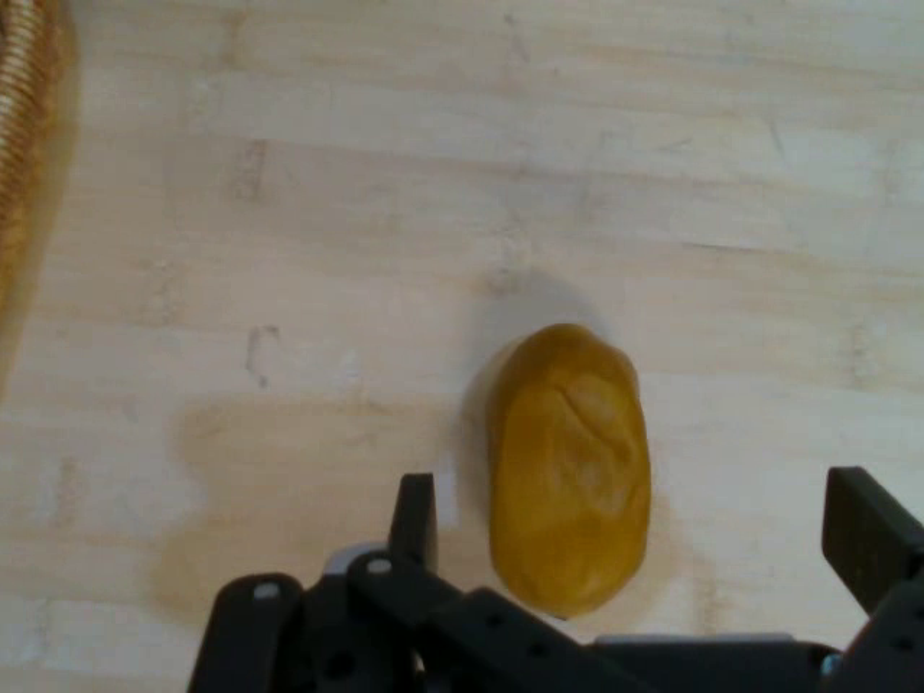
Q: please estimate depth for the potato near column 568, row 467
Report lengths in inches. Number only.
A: 10.4
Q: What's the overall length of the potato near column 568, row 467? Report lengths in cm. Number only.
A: 9.4
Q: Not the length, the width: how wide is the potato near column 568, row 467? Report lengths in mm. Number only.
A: 50
